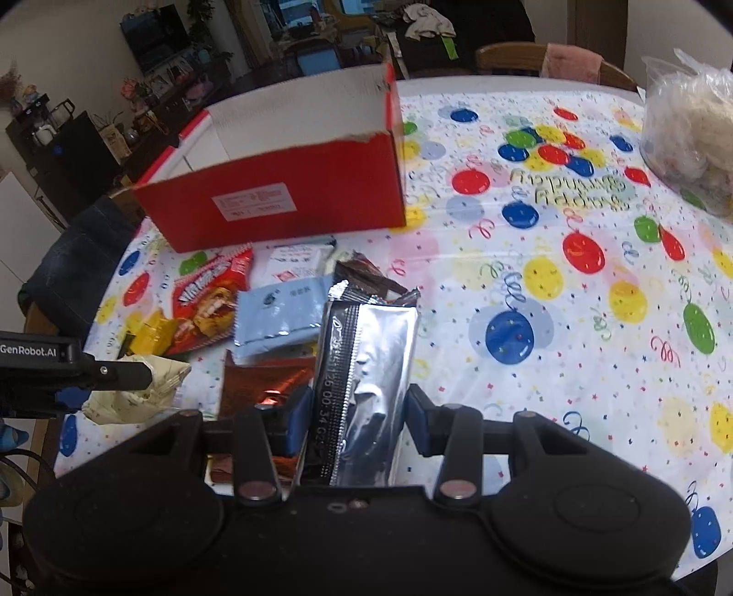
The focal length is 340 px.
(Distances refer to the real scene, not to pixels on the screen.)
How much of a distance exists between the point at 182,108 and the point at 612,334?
3.693 meters

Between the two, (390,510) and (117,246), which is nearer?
(390,510)

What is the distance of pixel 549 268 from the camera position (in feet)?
0.867

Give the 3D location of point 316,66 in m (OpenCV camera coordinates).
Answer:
(-0.476, -2.721, 3.056)

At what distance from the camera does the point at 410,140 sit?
419 mm

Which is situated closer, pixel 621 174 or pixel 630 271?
pixel 630 271

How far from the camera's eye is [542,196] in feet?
1.029

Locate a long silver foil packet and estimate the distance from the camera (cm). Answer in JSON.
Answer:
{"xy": [367, 376], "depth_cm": 13.7}

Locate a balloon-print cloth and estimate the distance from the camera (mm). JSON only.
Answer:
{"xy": [550, 275], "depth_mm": 260}

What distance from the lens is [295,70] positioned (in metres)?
3.092

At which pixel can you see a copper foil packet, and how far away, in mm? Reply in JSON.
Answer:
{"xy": [261, 385], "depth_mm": 205}

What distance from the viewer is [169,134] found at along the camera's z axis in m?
2.421

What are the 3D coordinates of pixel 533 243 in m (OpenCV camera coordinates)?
(0.161, -0.063, 0.282)

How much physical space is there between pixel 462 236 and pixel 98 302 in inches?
24.73

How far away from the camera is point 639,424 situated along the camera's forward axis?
17.5cm

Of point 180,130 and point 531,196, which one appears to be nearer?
point 531,196

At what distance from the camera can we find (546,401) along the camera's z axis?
20.7 cm

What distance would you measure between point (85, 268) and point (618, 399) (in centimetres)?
78.3

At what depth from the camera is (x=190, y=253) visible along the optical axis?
0.376 metres

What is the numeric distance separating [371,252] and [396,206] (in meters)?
0.049
